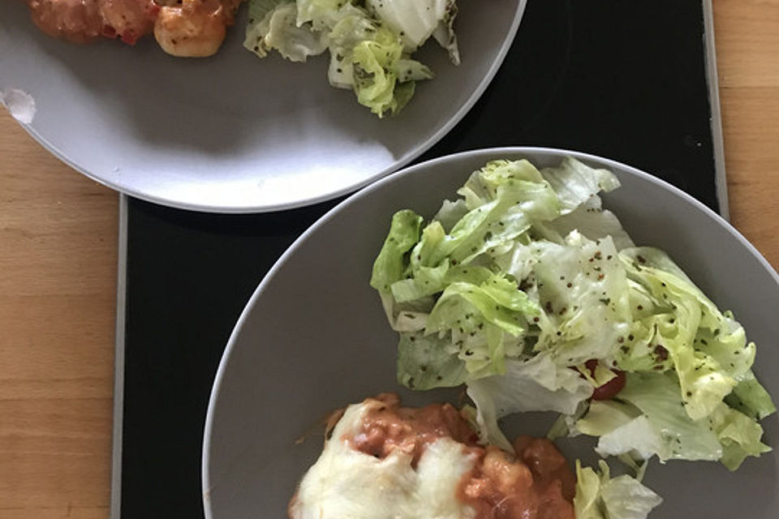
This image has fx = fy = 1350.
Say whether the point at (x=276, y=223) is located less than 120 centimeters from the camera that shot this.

yes

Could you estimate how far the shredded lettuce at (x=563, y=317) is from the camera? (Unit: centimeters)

Roughly 54.0 centimeters.

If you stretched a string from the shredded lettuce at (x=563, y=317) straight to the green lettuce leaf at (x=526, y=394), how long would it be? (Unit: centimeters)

~3.9 centimeters

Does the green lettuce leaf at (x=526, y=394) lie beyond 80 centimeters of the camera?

no

